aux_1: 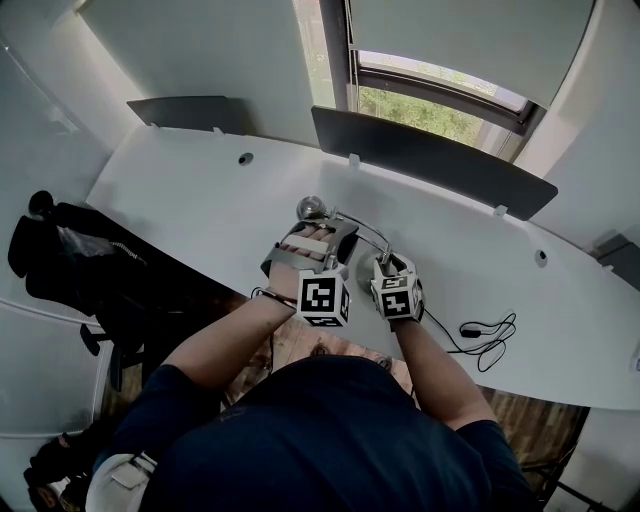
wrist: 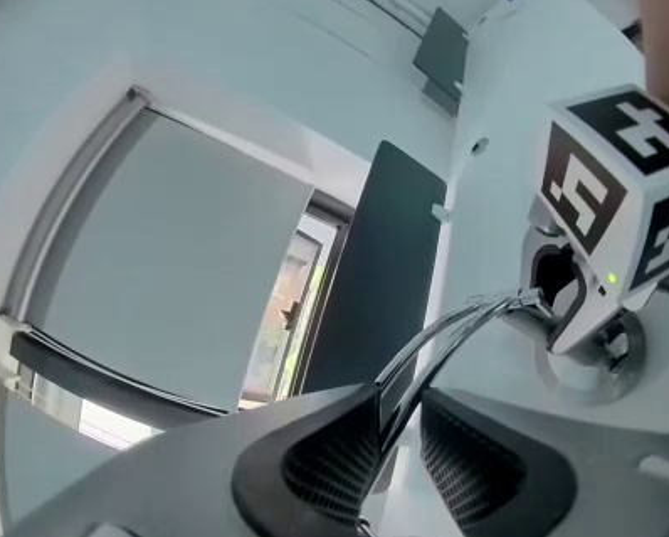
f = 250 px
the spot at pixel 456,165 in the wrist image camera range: 68.3 centimetres
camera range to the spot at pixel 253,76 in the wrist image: 59.9 centimetres
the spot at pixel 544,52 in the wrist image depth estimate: 42.3 centimetres
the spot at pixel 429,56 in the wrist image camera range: 73.9 centimetres
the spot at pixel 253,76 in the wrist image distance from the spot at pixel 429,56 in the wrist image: 64.7 centimetres
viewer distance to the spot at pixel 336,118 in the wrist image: 65.9 centimetres
